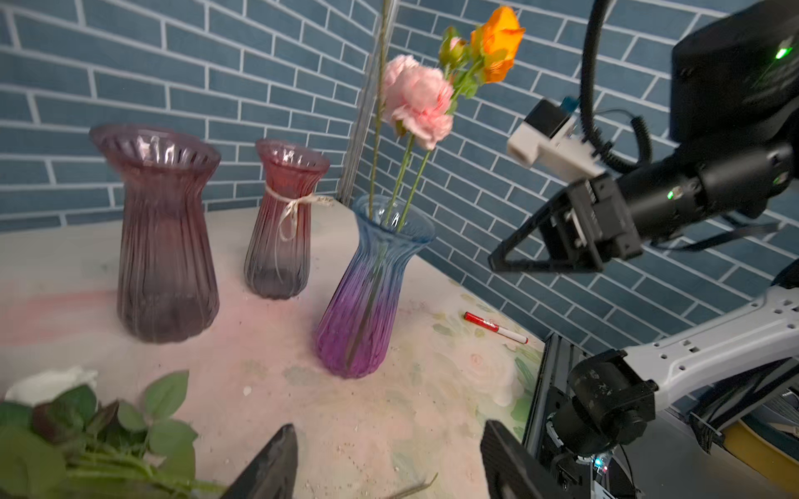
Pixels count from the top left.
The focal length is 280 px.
A pointer held at the blue-to-purple vase located at <353, 333> should indicate the red-tinted vase located at <159, 213>. Which way in the image does it aim horizontally, right or left?
Answer: left
Seen from the camera, in which direction would pushing the blue-to-purple vase located at <353, 333> sideways never bring it nearer to the red-tinted vase located at <159, 213>: left or right?
Answer: right
